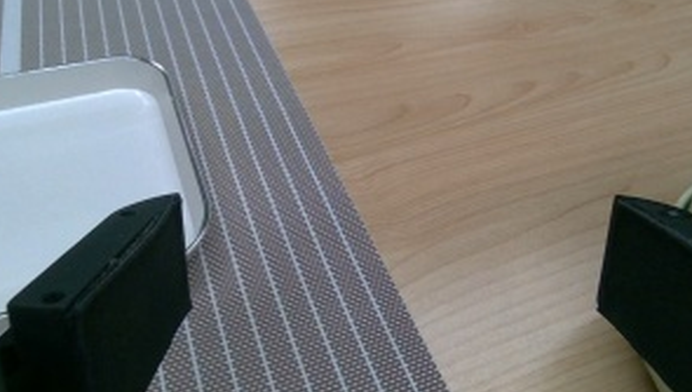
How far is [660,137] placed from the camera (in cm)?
30.5

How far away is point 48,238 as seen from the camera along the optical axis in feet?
0.756

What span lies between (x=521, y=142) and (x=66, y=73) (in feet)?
0.847

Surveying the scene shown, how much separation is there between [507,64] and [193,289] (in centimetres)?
25.1

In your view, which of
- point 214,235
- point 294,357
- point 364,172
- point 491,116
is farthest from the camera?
point 491,116

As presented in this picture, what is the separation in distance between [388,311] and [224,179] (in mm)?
107

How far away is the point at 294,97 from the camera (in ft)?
0.997

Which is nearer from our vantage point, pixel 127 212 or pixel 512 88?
pixel 127 212

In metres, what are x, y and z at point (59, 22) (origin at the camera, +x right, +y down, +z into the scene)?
(-0.191, -0.116, 0.339)

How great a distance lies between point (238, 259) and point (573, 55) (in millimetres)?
275

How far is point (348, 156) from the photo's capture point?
0.276m

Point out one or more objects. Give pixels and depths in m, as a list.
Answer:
- white plate (3, 217): 0.236 m

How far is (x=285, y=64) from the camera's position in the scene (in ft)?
1.066

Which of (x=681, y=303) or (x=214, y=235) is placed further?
(x=214, y=235)

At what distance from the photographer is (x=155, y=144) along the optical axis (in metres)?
0.269

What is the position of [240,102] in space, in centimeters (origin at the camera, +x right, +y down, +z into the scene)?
(-6.2, -5.5, 29.7)

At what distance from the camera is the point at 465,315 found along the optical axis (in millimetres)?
219

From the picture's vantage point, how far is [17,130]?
0.886 ft
